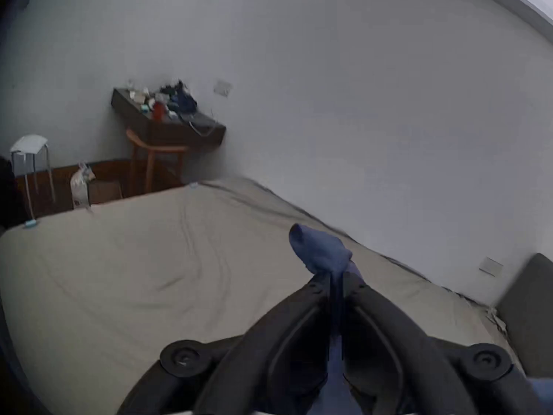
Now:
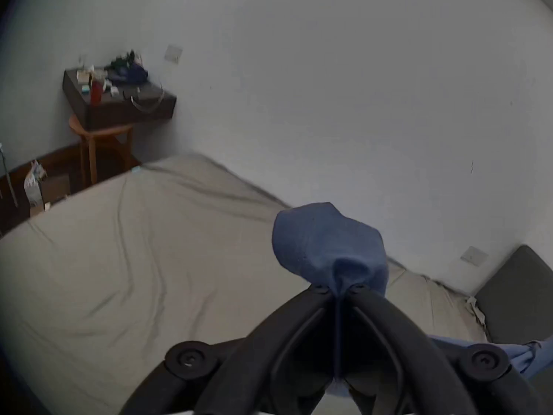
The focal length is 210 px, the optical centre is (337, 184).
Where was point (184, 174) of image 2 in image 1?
[237, 192]
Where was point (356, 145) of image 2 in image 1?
[385, 172]
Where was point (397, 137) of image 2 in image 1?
[417, 164]
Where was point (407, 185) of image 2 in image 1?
[428, 204]
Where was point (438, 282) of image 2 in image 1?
[459, 294]
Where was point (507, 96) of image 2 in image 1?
[508, 122]
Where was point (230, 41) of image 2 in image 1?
[277, 84]
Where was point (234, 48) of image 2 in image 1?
[281, 90]
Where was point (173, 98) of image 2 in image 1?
[223, 128]
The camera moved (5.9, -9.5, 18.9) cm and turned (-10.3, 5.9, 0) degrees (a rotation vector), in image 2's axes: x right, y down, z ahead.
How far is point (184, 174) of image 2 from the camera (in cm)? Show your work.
Match in image 1: (237, 192)
Lens distortion: too large to triangulate
Depth ≈ 81.1 cm
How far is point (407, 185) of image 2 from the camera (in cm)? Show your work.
Match in image 1: (428, 204)
Lens distortion: too large to triangulate
Depth ≈ 94.1 cm
